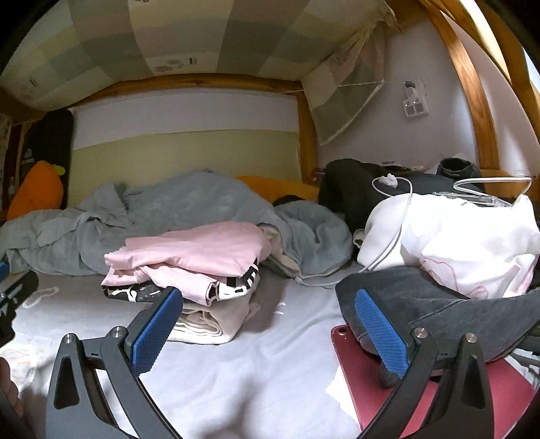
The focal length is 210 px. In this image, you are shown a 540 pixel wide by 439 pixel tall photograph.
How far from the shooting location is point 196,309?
23.5cm

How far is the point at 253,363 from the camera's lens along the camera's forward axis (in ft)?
0.609

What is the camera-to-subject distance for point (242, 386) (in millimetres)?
154

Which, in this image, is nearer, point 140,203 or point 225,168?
point 140,203

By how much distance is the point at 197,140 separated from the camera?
3.332 feet

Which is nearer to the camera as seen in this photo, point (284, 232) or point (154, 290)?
point (154, 290)

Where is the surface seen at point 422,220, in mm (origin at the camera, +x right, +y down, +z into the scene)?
(214, -10, 234)

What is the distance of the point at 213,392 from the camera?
14.4 centimetres

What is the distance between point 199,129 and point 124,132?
44.8 centimetres

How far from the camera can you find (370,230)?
338mm

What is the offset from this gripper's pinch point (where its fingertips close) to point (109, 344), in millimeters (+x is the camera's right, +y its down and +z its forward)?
(-63, 9, -77)

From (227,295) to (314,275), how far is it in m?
0.250

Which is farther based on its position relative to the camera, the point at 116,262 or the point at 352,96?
the point at 352,96

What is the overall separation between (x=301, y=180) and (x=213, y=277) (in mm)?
1125

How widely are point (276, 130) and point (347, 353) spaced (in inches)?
48.01

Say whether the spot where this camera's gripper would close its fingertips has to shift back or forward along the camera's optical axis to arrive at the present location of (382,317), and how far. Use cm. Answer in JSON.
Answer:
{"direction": "back", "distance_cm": 5.3}

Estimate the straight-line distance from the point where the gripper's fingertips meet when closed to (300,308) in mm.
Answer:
183

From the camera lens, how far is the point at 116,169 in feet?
2.849

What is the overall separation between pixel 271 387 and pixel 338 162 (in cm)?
61.5

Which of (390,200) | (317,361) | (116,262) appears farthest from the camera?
(390,200)

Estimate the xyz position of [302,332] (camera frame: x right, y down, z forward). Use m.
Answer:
(0.041, 0.131, 0.233)

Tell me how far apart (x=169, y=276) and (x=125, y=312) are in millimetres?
186

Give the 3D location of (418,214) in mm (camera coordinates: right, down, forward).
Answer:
(219, -19, 249)

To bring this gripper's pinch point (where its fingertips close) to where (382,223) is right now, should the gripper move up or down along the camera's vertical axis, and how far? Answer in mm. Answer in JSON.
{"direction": "up", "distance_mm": 43}

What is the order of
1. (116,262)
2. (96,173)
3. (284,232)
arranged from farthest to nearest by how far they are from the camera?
1. (96,173)
2. (284,232)
3. (116,262)

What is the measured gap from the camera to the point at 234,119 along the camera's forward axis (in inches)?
42.00

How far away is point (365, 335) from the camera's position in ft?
0.598
